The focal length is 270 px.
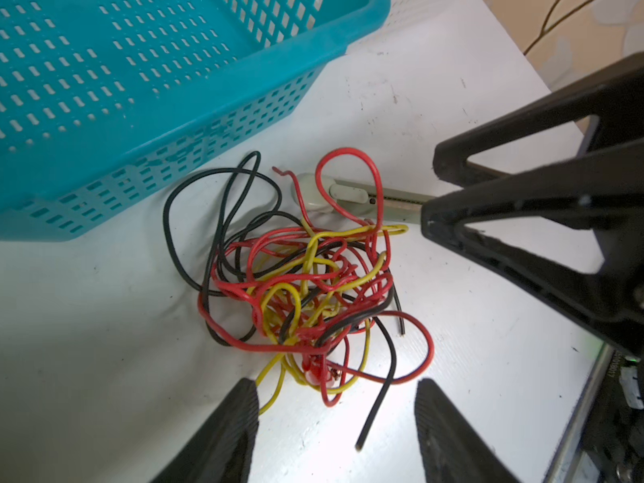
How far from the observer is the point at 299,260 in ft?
0.527

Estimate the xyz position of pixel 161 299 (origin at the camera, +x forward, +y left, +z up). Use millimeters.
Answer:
(176, 100, -34)

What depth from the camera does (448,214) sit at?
3.62 inches

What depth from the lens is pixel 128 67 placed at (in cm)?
21.0

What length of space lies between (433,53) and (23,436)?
1.520 feet

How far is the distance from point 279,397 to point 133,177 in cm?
14.8

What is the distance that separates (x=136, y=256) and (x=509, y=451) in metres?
0.313

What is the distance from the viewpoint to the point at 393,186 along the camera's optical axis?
253 millimetres

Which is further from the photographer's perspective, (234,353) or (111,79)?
(111,79)

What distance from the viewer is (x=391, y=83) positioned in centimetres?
29.1

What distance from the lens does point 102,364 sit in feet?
0.523

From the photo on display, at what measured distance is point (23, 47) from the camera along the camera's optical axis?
7.63 inches

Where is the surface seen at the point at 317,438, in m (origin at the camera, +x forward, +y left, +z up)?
(0.178, 0.003, -0.121)

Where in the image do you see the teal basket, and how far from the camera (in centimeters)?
(161, 138), 9.8 centimeters

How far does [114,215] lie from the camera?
178 mm

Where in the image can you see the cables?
(308, 288)

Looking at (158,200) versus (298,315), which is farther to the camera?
(158,200)

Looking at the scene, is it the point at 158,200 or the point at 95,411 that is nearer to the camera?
the point at 95,411

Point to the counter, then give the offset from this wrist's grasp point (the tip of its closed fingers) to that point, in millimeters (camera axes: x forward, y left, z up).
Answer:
(77, 376), offset (61, 138, -18)

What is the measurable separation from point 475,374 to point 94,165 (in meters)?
0.275
